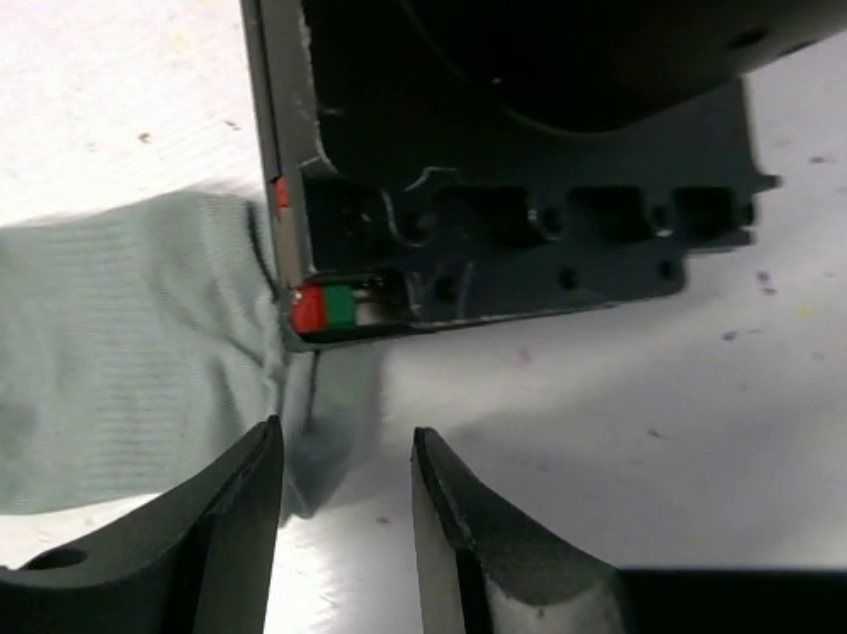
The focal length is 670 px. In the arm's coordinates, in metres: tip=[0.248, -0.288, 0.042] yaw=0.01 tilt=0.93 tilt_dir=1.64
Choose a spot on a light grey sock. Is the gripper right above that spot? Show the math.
Light grey sock: at (72, 364)
Spot straight below the gripper: (361, 431)
Gap right in the picture ≈ -0.083 m
Gap up in the picture ≈ 0.017 m
Picture right, in the arm's axes = (cos(yaw), sin(yaw)) = (cos(0.01), sin(0.01)) = (1.000, 0.010)
Picture up, in the arm's axes = (-sin(yaw), cos(yaw)) = (-0.010, 1.000)
Move = gap right · picture right + gap up · picture up = -0.083 · (1.000, 0.010) + 0.017 · (-0.010, 1.000) = (-0.083, 0.016) m
Goal = tip + move = (0.248, -0.288) + (-0.083, 0.016) = (0.165, -0.272) m
Distance to move = √((-0.083)² + 0.016²) = 0.085 m
Lined up (within 0.02 m)? 0.085 ≥ 0.02, so no
